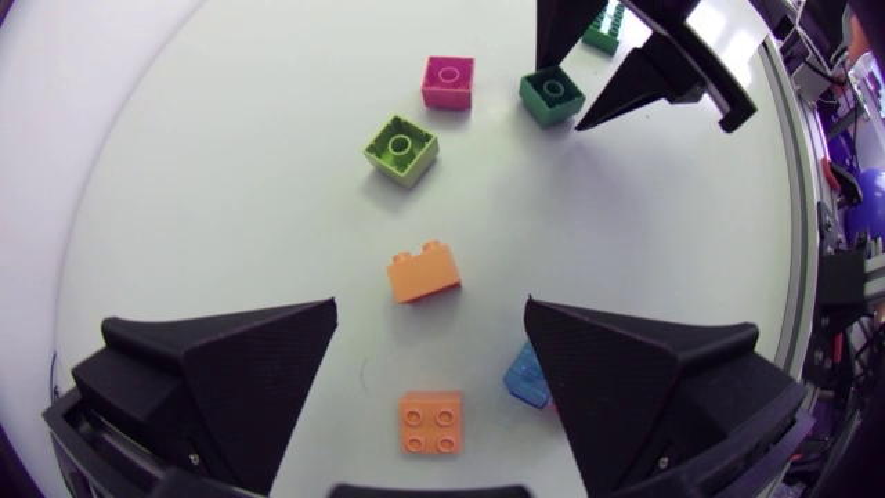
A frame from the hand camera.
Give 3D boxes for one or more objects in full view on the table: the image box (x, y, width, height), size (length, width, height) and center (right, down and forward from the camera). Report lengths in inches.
lime green toy brick: [364, 116, 76, 72]; [1.4, 1.4, 0.9]; [-0.9, -2.2, 7.1] in
pink toy brick: [422, 57, 52, 52]; [1.3, 1.2, 0.9]; [0.2, -4.2, 7.4] in

